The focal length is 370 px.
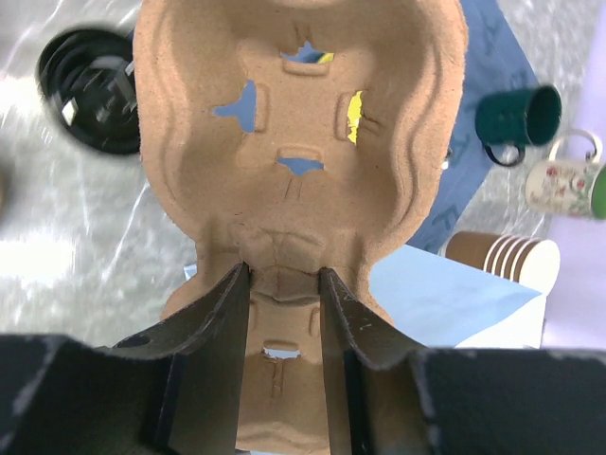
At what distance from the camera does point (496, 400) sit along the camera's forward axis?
0.100ft

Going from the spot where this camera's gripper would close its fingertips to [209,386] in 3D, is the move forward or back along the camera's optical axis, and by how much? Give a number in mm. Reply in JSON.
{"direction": "back", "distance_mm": 66}

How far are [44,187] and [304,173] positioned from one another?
29.8 cm

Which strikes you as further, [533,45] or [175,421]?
[533,45]

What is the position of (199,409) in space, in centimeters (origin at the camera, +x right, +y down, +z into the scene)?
(-2.1, 3.7, 7.6)

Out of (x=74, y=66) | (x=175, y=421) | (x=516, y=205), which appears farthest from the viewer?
(x=516, y=205)

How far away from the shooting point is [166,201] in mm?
138

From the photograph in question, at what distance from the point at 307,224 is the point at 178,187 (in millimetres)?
50

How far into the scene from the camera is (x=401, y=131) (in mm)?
121

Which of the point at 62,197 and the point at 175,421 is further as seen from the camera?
the point at 62,197

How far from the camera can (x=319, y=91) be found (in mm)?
150

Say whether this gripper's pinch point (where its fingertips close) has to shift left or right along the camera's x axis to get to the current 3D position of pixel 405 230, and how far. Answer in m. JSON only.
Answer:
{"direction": "right", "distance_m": 0.043}

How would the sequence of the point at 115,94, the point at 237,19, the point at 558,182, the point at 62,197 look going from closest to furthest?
the point at 237,19
the point at 115,94
the point at 62,197
the point at 558,182

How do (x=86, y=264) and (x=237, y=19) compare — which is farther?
(x=86, y=264)

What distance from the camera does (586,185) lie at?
1.956 feet

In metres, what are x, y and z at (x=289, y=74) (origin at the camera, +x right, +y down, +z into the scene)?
(-0.005, -0.062, 0.147)

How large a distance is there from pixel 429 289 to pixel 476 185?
1.243ft

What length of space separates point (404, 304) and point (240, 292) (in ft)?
0.659

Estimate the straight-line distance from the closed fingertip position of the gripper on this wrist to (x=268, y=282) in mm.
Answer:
8

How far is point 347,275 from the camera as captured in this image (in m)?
0.148

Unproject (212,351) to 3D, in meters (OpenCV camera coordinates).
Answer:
(-0.020, 0.028, 0.085)

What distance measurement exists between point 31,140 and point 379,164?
0.334 meters

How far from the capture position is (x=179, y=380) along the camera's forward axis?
0.063 meters

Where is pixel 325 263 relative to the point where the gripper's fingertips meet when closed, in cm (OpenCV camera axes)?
(1.5, -0.5, -0.4)

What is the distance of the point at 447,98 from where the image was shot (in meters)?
0.112

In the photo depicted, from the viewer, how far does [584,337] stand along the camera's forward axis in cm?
73.8

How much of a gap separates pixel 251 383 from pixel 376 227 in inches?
3.89
